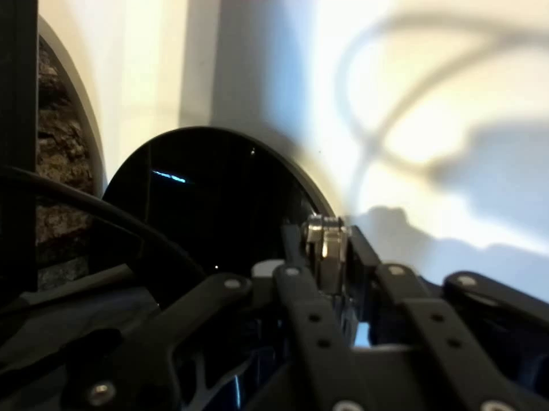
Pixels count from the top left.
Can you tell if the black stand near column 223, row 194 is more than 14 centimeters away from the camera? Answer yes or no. Yes.
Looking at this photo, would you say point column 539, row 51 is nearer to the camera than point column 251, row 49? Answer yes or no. Yes.
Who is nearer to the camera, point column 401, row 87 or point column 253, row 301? point column 253, row 301
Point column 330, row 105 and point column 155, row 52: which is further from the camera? point column 155, row 52
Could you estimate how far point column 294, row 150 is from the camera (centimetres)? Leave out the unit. 23.4
